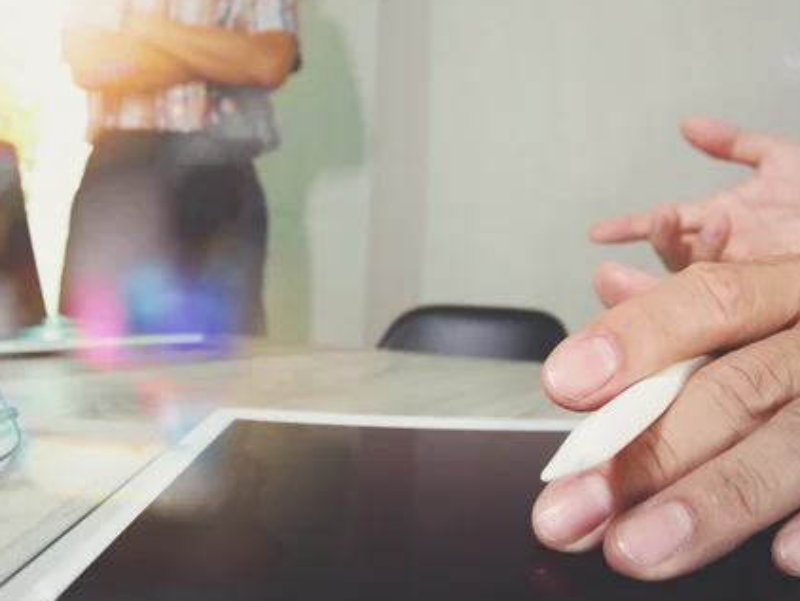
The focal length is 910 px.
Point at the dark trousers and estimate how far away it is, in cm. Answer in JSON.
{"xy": [165, 239], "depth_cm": 187.0}
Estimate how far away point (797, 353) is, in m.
0.60
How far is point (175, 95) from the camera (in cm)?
177.6
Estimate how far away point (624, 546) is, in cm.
50.7
